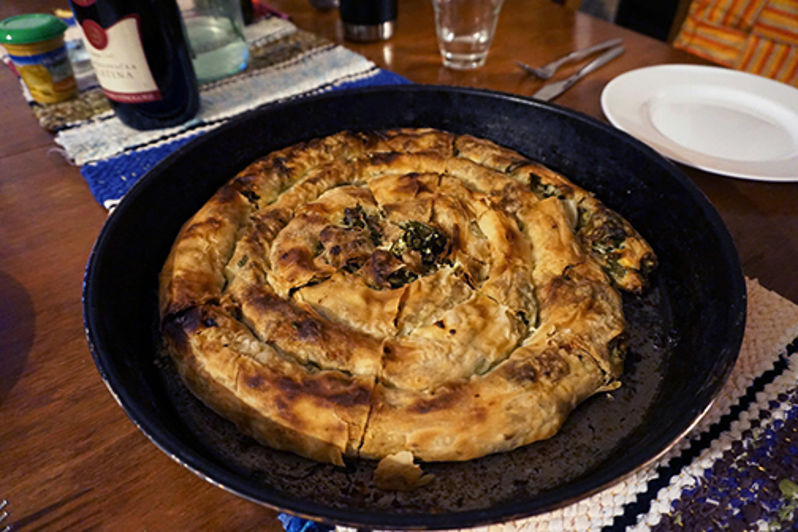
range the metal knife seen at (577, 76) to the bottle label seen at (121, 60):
429mm
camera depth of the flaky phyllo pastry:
466mm
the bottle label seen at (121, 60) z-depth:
611mm
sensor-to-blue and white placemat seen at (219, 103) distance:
721mm
